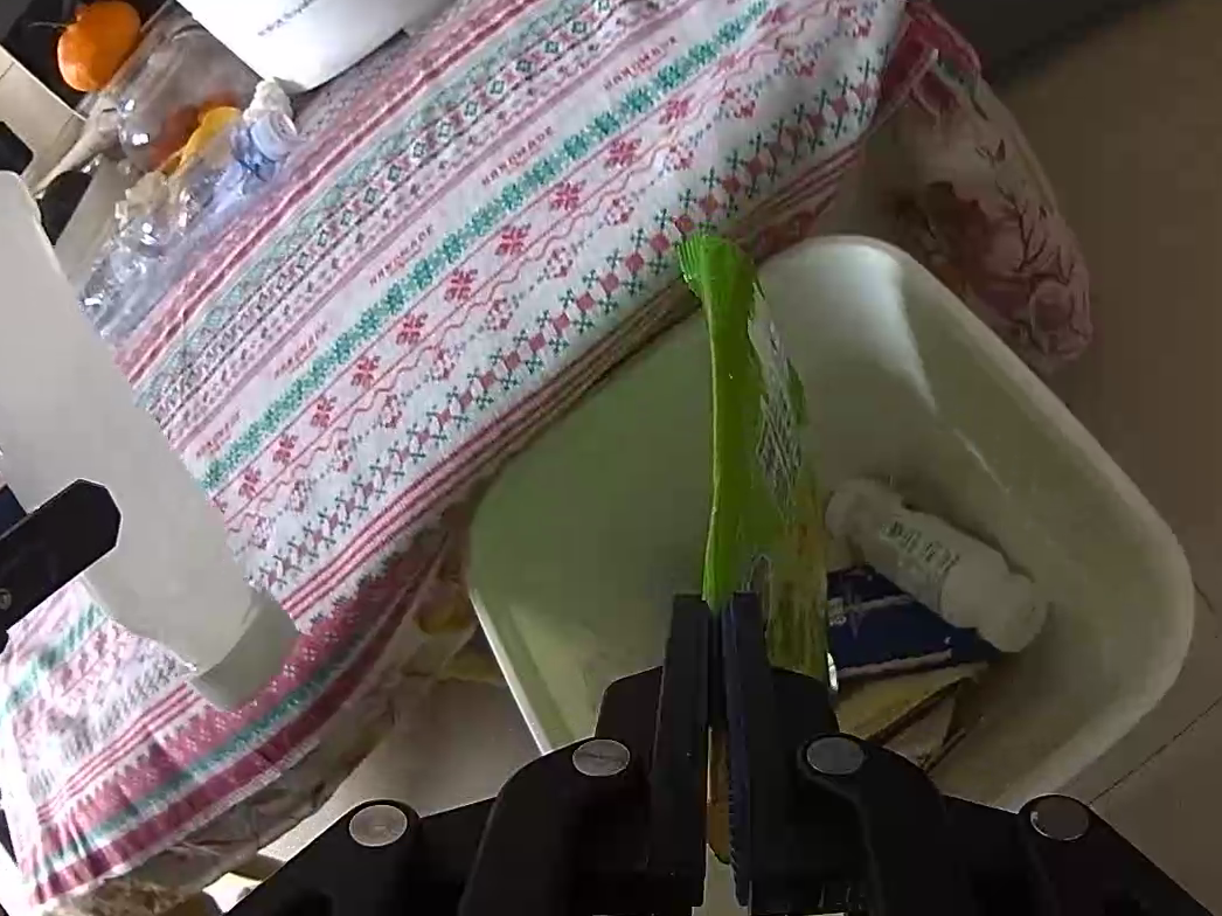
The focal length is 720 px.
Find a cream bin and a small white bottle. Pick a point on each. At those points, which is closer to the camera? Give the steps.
Cream bin: at (1061, 428), depth ≈ 22.6 cm
Small white bottle: at (935, 564), depth ≈ 38.0 cm
Depths: 22.6 < 38.0
Closer: cream bin
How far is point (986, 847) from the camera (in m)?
0.067
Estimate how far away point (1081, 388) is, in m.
0.479
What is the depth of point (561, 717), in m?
0.252
